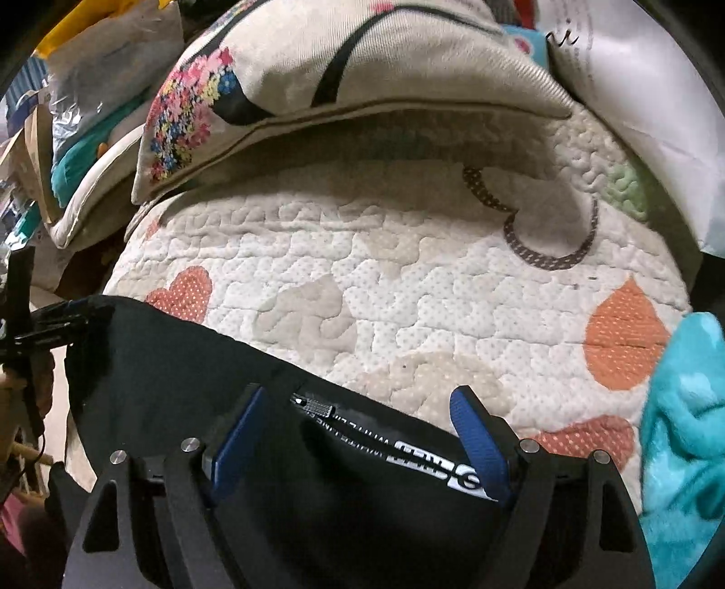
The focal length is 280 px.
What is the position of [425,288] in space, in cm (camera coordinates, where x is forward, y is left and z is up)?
(17.4, -4.2, 1.5)

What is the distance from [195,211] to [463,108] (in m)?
0.25

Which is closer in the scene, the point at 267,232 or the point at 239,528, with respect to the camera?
the point at 239,528

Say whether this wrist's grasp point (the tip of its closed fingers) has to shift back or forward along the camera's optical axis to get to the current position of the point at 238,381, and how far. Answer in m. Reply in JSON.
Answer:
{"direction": "forward", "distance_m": 0.025}

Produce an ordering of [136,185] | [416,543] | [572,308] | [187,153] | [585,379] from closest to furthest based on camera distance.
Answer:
[416,543], [585,379], [572,308], [187,153], [136,185]

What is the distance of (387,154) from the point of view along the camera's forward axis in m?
0.20

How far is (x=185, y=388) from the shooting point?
15.9 centimetres

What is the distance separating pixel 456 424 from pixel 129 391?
0.23m

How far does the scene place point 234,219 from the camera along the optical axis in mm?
218

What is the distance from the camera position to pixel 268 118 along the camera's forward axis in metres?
0.15

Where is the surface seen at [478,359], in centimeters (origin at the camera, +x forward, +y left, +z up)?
(14.9, -6.9, -2.8)

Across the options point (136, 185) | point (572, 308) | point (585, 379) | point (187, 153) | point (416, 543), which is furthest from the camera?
point (136, 185)

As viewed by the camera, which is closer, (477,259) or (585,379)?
(585,379)

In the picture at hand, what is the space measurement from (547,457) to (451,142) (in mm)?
229

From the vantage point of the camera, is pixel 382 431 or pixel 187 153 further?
pixel 187 153

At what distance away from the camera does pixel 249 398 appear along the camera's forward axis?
0.318 ft

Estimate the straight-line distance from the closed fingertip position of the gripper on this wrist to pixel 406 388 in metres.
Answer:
0.03

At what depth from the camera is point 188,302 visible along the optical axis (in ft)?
0.67

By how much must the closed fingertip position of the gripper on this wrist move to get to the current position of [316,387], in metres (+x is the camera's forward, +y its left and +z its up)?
(0.015, 0.024, -0.004)

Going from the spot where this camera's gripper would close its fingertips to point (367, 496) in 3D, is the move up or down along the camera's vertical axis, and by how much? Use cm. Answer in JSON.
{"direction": "down", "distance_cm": 5.3}

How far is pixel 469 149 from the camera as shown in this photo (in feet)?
0.63

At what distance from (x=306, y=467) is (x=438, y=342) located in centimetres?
10.1

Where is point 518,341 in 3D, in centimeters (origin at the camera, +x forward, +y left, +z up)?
(14.8, -9.6, -1.8)

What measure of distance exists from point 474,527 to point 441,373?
8.9 cm

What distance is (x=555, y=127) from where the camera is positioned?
18.0 centimetres

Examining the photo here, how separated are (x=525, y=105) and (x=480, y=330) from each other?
13.4cm

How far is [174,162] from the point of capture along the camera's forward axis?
0.18 meters
